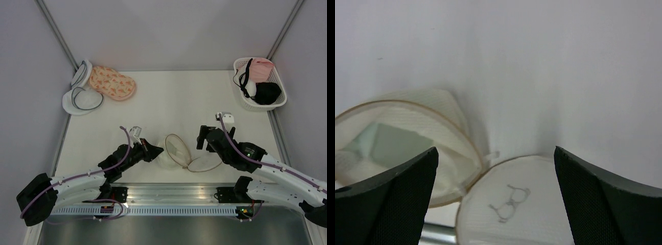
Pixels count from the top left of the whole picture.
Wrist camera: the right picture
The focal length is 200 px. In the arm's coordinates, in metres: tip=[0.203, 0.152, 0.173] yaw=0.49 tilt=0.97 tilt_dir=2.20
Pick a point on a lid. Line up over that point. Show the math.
Lid: at (514, 204)
Where the gripper would land: (517, 145)
Offset right in the image ≈ -0.007 m
Offset up in the image ≈ -0.089 m
Image right, in the arm's axes = (cos(yaw), sin(yaw)) = (cos(0.49), sin(0.49)) = (0.882, 0.471)
Image up, in the arm's axes = (-sin(yaw), cos(yaw)) = (-0.471, 0.882)
Move = offset right · image right + offset up · image up = -0.007 · (0.882, 0.471) + (-0.089) · (-0.471, 0.882) = (0.036, -0.082) m
New position = tip + move = (0.203, 0.152) + (0.036, -0.082) = (0.239, 0.070) m
Distance to move = √(0.036² + (-0.082)²) = 0.090 m
Lined up to begin with (within 0.02 m)? 0.090 ≥ 0.02, so no
